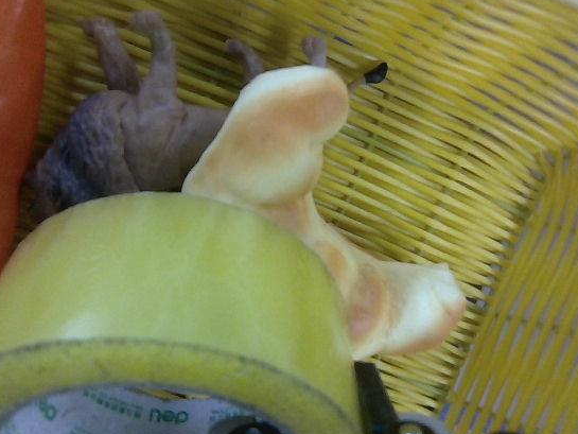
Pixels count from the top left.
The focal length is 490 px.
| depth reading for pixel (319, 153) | 14.6 cm |
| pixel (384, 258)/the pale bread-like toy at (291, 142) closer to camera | The pale bread-like toy at (291, 142) |
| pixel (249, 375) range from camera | 9.9 cm |
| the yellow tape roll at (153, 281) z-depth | 10.0 cm |
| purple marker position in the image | Purple marker not visible |
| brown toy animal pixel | (121, 142) |
